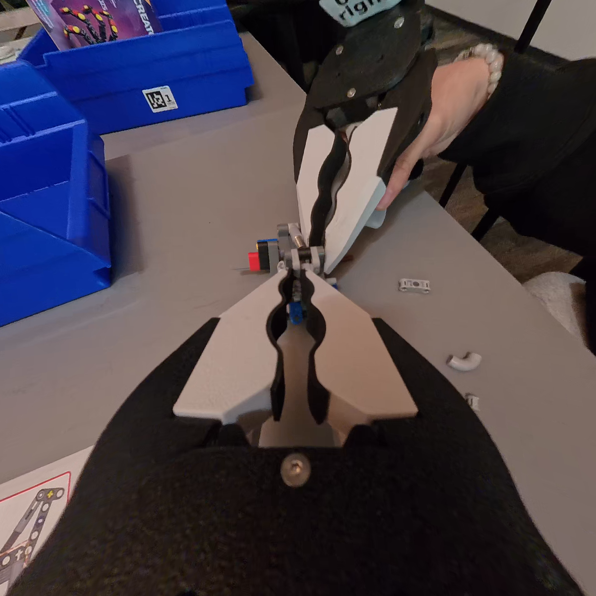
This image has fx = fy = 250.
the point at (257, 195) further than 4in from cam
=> yep
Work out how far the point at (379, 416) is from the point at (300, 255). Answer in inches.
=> 4.2in
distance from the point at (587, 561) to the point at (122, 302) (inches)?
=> 13.0in
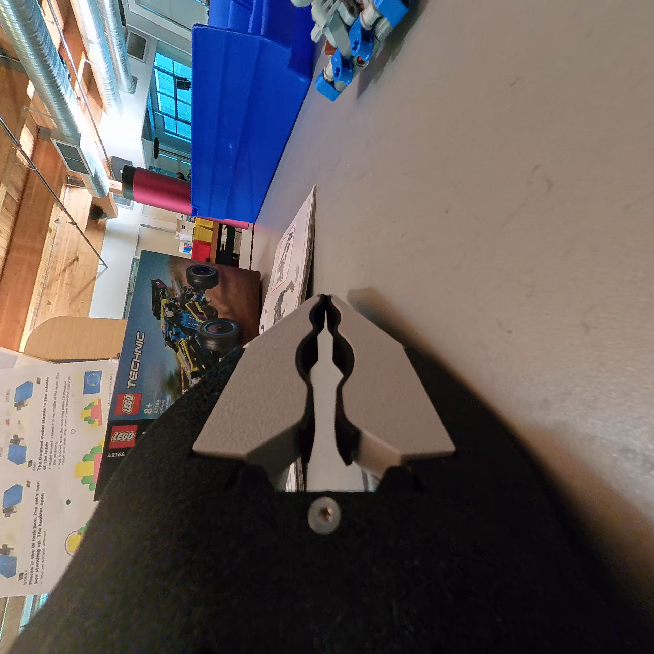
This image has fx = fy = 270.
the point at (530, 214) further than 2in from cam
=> yep
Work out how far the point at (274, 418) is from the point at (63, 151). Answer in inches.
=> 237.2in
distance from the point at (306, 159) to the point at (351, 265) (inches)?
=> 6.3in
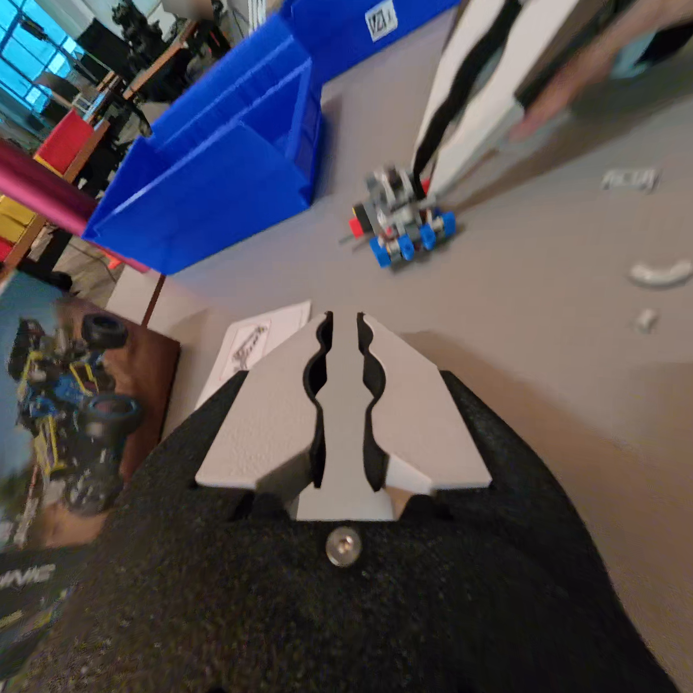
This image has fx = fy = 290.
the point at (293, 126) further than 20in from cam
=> nope
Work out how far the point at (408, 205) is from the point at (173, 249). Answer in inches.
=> 13.0in
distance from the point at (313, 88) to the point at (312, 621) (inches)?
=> 18.1in
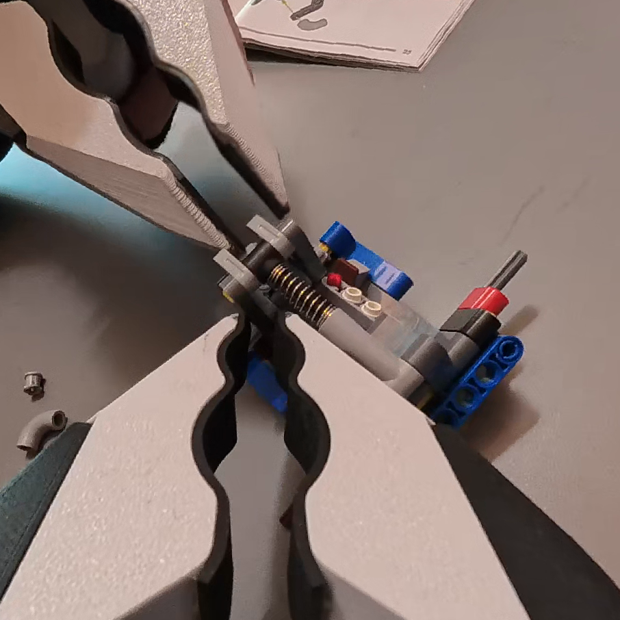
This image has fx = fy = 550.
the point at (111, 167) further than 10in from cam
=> nope
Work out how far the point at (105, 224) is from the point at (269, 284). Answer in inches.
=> 6.6in
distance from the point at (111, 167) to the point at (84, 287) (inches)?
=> 4.8in
